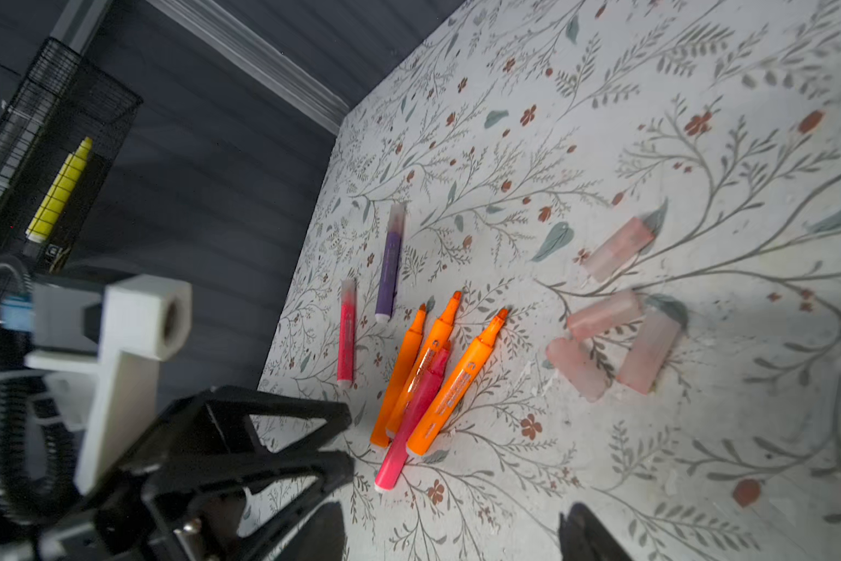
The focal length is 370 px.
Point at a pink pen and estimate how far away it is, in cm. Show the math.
Location: (430, 382)
Endpoints: (380, 491), (449, 341)
Size in the image = √((449 - 380)² + (491 - 341)²) = 165 px
Physical size ≈ 12.1 cm
Depth = focal length · physical size / size in the image = 370 · 12.1 / 165 = 27.1 cm
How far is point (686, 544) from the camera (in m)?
0.148
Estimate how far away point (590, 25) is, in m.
0.282
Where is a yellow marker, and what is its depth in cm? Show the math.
Location: (63, 187)
Endpoints: (33, 241), (88, 137)
Size in the image = √((88 - 33)² + (241 - 137)²) = 118 px
Physical size ≈ 12.3 cm
Depth = focal length · physical size / size in the image = 370 · 12.3 / 118 = 38.6 cm
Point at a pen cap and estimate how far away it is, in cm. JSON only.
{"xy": [630, 239], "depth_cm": 19.4}
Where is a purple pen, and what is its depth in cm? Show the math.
Location: (390, 262)
Endpoints: (382, 322), (399, 202)
Size in the image = √((399 - 382)² + (322 - 202)²) = 121 px
Physical size ≈ 13.8 cm
Depth = focal length · physical size / size in the image = 370 · 13.8 / 121 = 42.2 cm
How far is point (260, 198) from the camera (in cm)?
67.8
